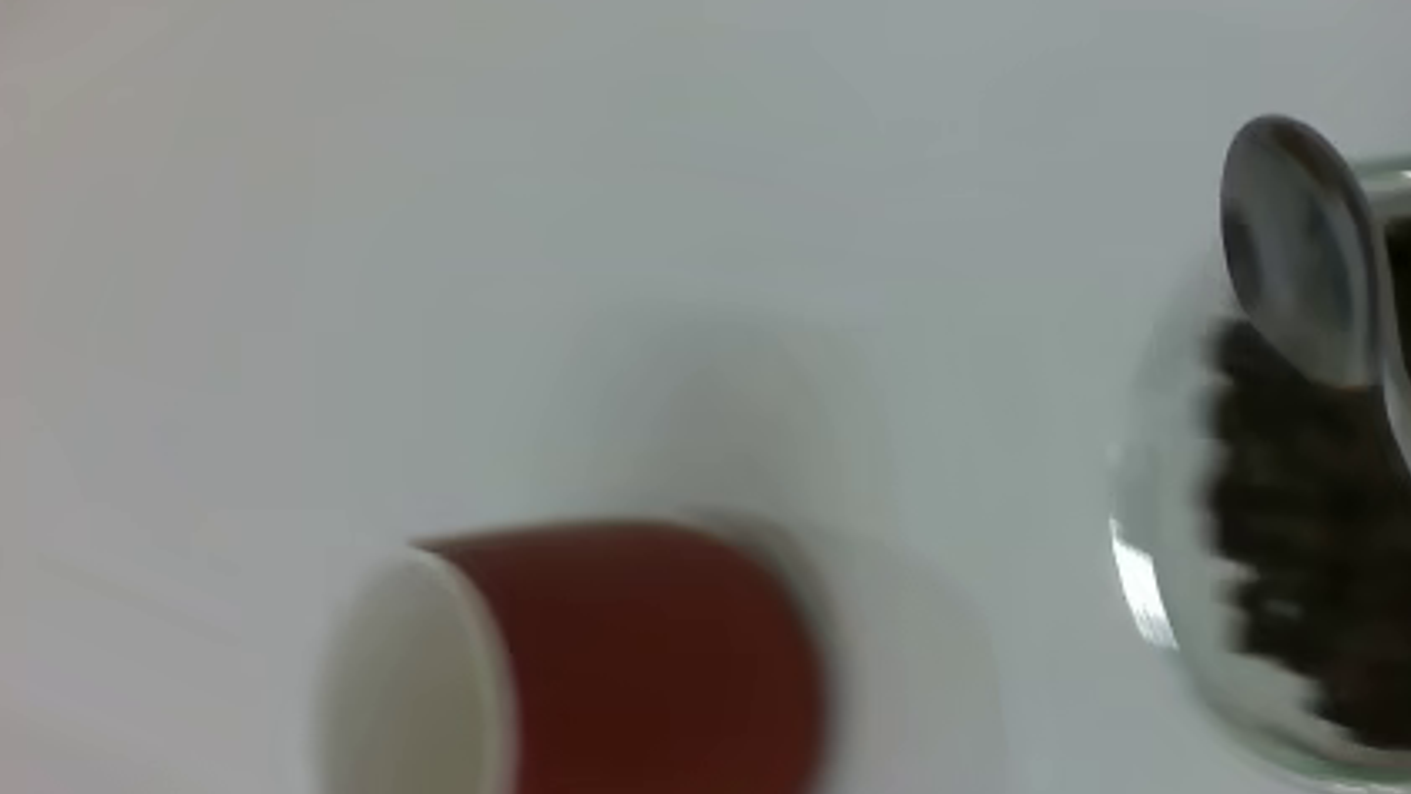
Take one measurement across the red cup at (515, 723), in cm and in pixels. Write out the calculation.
Real size ≈ 11.1 cm
Opposite edges: (321, 729), (823, 715)
Apparent size = √((823 - 321)² + (729 - 715)²) = 502 px
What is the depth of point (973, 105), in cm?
43.7
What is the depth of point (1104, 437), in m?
0.41
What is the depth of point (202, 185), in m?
0.69
